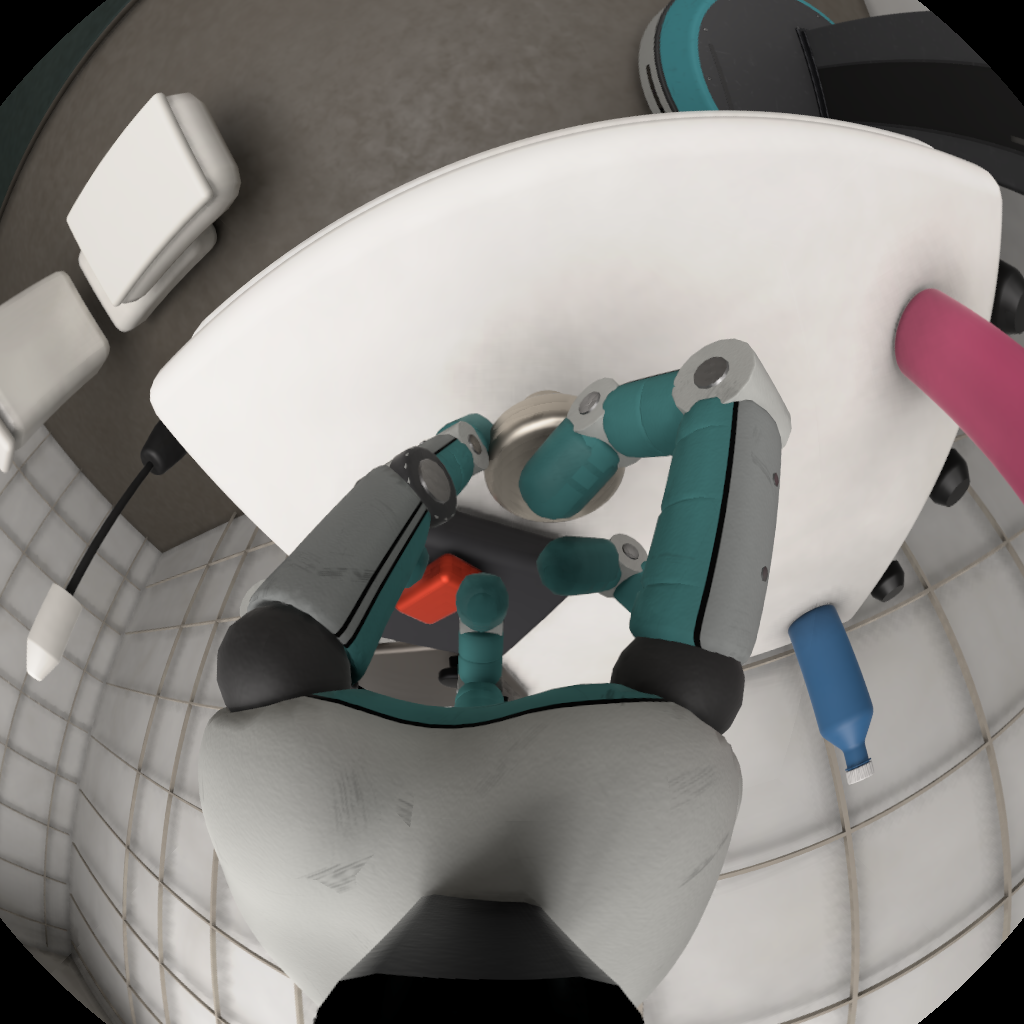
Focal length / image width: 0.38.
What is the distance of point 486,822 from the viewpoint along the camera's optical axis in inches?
1.09

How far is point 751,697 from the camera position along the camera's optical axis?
476 millimetres

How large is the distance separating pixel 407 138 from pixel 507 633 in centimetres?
105.6

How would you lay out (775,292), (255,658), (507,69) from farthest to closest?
(507,69), (775,292), (255,658)

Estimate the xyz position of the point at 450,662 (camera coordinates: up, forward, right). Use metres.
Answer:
(-0.145, 0.359, -0.059)

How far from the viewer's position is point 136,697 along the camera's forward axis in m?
0.963

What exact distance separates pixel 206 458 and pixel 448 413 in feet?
0.539

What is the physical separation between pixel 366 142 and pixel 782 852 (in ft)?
5.128

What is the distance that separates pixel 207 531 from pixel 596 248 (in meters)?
2.175

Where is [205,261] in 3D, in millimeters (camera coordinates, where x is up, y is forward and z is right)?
(739, 742, -904)

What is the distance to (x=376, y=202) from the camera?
156mm

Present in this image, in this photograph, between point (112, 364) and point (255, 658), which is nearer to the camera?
point (255, 658)

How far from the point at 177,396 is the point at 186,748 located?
123.6 centimetres

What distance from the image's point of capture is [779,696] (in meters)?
0.457

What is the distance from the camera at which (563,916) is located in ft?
0.069

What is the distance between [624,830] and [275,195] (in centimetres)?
123.5

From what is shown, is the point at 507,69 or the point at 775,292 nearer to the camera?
the point at 775,292

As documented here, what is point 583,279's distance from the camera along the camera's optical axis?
0.139 metres

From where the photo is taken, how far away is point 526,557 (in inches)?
9.00

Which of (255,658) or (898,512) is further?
(898,512)

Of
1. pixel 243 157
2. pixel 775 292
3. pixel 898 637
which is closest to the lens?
pixel 775 292

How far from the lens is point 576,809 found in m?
0.026

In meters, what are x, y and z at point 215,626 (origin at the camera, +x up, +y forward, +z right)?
(-0.376, 1.001, -0.974)
